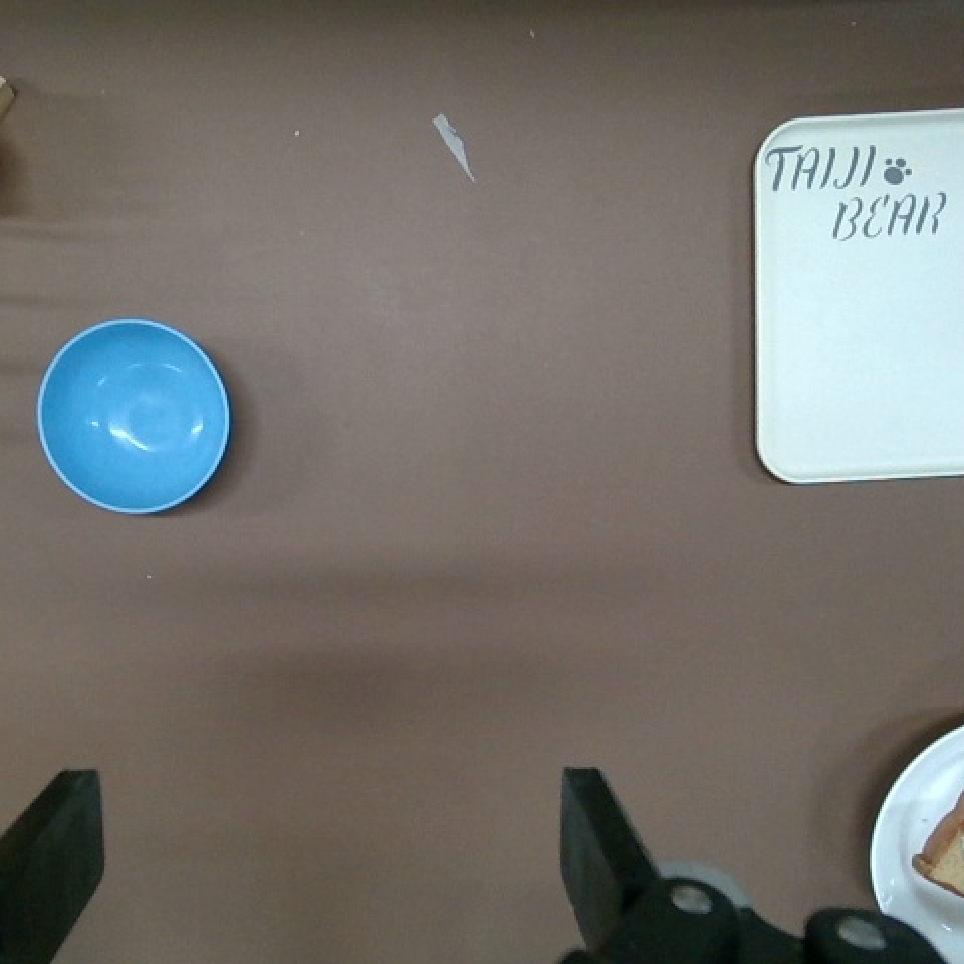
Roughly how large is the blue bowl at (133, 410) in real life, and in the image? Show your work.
Physical span ≈ 13.6 cm
Edge pixels: (133, 320), (133, 513)
Span in the image = 513 − 320 = 193 px
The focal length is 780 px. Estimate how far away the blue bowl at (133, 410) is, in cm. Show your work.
Distance from the camera = focal length × physical span ÷ span in the image = 780 × 13.6 ÷ 193 = 55.0 cm
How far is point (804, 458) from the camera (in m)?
0.586
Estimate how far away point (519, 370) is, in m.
0.586
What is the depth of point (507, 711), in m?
0.610
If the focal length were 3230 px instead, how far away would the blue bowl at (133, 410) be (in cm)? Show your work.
Distance from the camera = focal length × physical span ÷ span in the image = 3230 × 13.6 ÷ 193 = 227.6 cm
